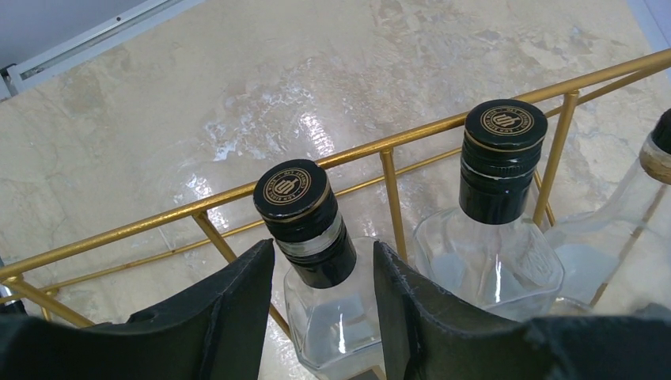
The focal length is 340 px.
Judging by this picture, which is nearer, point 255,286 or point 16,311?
point 255,286

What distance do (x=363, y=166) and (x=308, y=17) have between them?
0.167 metres

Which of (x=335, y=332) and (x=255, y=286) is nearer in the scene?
(x=255, y=286)

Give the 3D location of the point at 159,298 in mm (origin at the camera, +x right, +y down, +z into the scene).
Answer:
(-186, 108, 346)

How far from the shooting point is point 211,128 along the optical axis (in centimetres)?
35.2

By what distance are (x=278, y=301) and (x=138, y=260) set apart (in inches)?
6.01

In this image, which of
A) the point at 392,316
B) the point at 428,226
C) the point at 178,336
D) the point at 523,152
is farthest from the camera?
the point at 428,226

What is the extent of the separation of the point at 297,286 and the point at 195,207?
0.067 m

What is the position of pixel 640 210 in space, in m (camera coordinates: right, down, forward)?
(0.150, 0.009, 0.168)

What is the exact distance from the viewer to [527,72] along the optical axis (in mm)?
351

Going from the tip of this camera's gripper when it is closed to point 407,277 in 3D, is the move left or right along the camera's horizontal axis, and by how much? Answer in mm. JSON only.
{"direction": "right", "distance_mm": 28}

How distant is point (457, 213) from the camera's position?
0.590ft

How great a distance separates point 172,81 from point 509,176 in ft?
1.142

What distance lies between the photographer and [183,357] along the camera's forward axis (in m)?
0.061

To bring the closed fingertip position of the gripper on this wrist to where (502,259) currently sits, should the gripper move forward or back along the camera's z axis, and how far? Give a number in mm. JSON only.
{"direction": "forward", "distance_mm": 19}

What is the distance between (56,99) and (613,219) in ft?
1.614

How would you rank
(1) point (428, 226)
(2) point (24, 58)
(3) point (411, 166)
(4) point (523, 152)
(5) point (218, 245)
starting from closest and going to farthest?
(4) point (523, 152), (5) point (218, 245), (1) point (428, 226), (3) point (411, 166), (2) point (24, 58)

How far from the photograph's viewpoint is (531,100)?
5.60 inches

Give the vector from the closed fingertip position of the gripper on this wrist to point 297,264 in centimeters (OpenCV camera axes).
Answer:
(-1.0, 0.4, -1.1)

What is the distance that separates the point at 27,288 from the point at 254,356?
11.4 centimetres

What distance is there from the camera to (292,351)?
0.342 meters

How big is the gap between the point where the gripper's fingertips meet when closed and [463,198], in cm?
6.8

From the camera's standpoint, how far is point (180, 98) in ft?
1.159

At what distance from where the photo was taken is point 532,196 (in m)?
0.344

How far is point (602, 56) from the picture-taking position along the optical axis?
1.155ft

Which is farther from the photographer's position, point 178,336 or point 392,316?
point 392,316

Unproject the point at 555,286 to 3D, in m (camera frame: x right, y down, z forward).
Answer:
(0.108, 0.047, 0.170)
